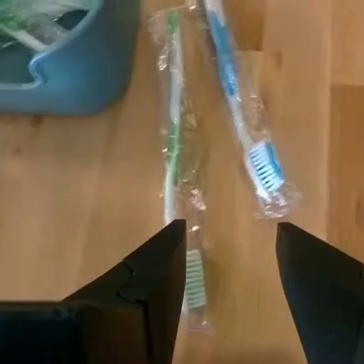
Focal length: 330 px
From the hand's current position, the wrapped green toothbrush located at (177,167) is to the left.
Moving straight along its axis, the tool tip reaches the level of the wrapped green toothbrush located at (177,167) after 88 mm.
